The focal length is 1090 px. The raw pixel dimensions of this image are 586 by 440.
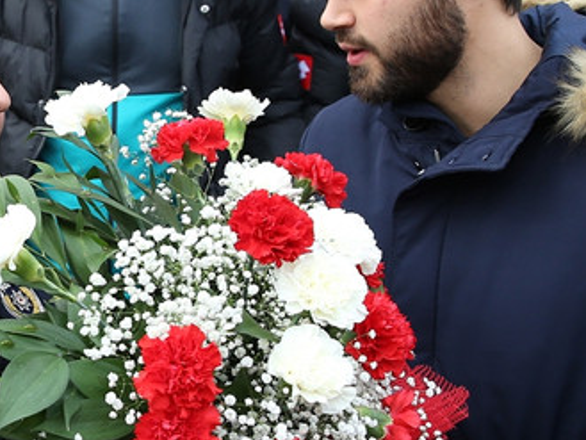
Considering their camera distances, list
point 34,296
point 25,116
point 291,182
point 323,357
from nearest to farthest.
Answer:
point 323,357, point 291,182, point 34,296, point 25,116

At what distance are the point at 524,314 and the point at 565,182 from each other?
246mm

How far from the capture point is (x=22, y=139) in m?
3.56

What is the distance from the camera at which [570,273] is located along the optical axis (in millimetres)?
1927

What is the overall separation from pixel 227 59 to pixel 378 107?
1.48 m

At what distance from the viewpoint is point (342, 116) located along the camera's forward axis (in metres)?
2.37

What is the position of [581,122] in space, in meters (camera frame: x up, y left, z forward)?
(0.17, -0.50, 1.94)

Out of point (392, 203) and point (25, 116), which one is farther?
point (25, 116)

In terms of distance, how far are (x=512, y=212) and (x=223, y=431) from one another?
2.36 feet

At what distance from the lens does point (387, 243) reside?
6.94ft

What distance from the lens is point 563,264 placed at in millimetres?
1934

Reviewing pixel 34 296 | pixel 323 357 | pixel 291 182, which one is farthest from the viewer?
pixel 34 296

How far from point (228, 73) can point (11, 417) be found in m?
2.33

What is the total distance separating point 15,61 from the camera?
3.60 meters

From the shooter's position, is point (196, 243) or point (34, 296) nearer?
point (196, 243)

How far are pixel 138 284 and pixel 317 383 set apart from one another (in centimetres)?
33

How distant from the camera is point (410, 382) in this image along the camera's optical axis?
1.79 metres

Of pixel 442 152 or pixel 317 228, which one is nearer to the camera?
pixel 317 228

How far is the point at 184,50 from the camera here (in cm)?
361

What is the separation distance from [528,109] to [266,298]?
2.19 ft

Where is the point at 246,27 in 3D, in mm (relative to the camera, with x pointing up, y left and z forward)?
(668, 161, 3791)

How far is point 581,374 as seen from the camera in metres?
1.93

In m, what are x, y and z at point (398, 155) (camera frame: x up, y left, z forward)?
(0.13, -0.21, 2.18)
